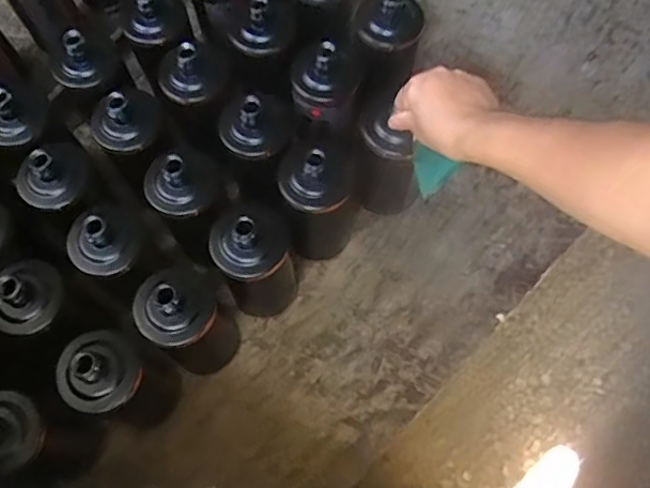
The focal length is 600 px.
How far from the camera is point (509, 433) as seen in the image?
2.709ft

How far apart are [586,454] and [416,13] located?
2.003 feet

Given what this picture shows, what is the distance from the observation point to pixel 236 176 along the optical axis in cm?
79.0

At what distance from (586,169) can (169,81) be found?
483 mm

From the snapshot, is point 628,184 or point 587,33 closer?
point 628,184

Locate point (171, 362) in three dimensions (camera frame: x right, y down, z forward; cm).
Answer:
(-18.8, 14.4, 72.5)

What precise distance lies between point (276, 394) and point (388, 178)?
308 millimetres

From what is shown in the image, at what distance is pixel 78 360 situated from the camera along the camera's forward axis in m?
0.541

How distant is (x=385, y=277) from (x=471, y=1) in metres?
0.494

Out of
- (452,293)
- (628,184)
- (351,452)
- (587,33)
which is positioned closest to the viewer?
(628,184)

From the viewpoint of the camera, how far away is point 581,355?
86.5cm

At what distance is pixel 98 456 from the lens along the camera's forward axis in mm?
704

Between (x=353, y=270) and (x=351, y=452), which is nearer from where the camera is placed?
(x=351, y=452)

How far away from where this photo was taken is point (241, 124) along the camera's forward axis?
65.0cm

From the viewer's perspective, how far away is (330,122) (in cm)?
73.0

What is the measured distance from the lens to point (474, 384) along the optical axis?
848 mm

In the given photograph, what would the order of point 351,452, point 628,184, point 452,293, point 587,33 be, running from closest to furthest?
point 628,184 → point 351,452 → point 452,293 → point 587,33

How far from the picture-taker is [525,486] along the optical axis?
31.22 inches

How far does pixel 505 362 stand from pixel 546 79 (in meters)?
0.432

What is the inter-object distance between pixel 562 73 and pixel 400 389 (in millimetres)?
546

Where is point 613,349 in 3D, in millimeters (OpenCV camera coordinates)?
(412, 151, 869)

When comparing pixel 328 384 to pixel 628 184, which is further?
pixel 328 384

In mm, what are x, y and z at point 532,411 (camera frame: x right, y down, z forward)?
(287, 231, 836)
